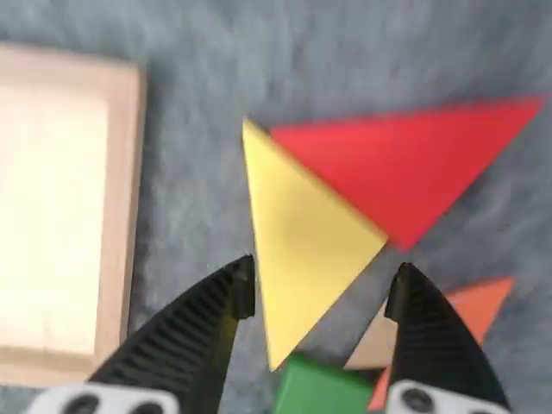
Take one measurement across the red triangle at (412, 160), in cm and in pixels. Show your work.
True size ≈ 4.5 cm
Edge pixels: (407, 113), (422, 234)
Size in the image = √((422 − 407)² + (234 − 113)²) = 122 px
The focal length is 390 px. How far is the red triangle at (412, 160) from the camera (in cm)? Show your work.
Distance = focal length × true size / size in the image = 390 × 4.5 / 122 = 14.4 cm
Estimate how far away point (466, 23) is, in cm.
14.0
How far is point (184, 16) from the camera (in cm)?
13.8
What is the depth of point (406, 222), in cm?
14.6
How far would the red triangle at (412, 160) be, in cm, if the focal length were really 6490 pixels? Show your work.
Distance = focal length × true size / size in the image = 6490 × 4.5 / 122 = 239.4 cm
